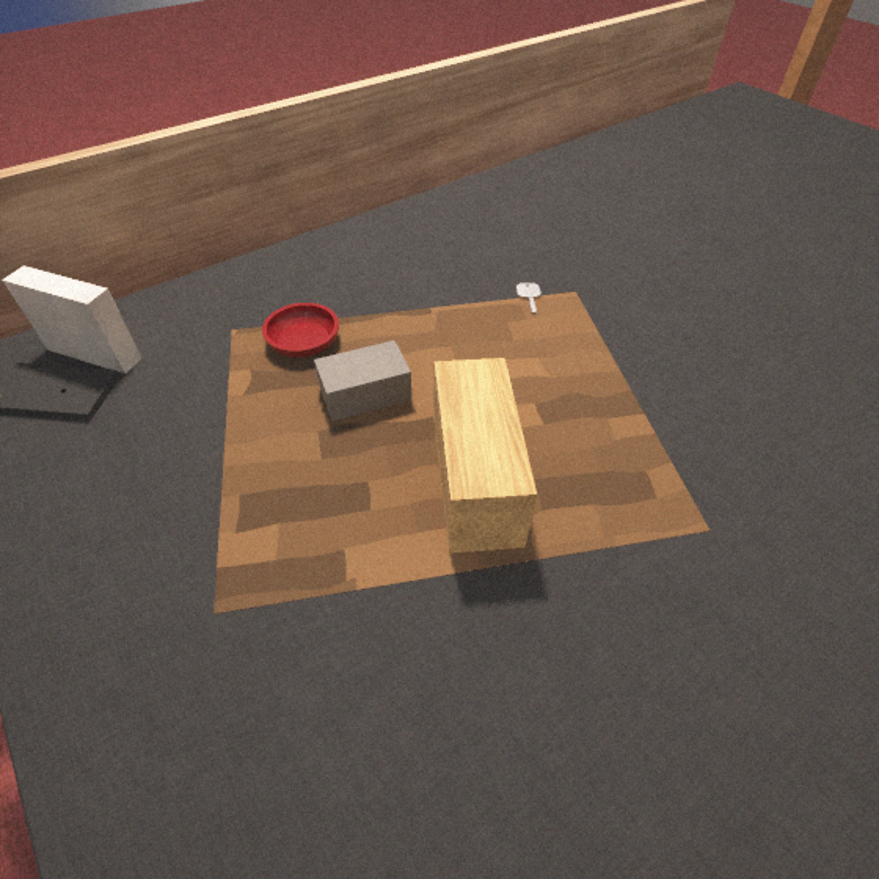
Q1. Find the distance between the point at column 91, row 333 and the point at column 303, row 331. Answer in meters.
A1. 0.199

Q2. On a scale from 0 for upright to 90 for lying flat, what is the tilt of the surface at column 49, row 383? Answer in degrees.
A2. 90

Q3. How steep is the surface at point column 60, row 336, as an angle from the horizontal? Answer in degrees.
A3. 90

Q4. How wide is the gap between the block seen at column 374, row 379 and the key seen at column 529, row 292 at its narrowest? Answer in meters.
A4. 0.172

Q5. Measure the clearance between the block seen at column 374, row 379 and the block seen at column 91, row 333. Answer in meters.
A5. 0.193

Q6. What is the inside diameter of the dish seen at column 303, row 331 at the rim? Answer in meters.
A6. 0.070

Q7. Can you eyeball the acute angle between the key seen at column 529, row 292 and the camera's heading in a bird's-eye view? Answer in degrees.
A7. 4

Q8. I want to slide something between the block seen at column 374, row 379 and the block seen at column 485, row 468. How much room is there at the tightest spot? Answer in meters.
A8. 0.033

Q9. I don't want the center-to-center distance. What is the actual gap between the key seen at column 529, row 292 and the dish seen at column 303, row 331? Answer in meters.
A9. 0.209

